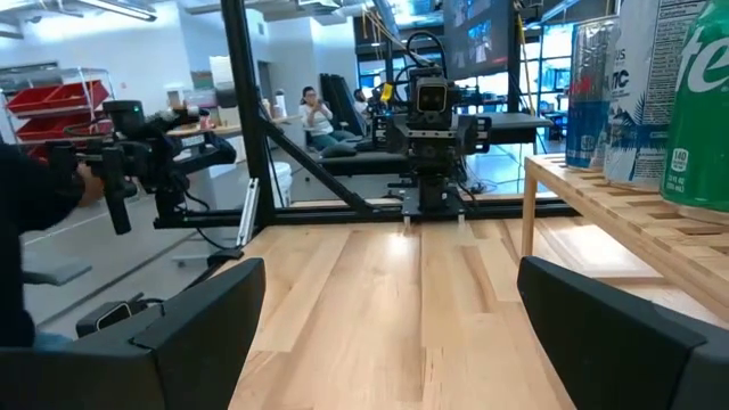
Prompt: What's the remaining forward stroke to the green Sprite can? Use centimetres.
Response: 11

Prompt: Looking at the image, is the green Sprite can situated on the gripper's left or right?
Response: right

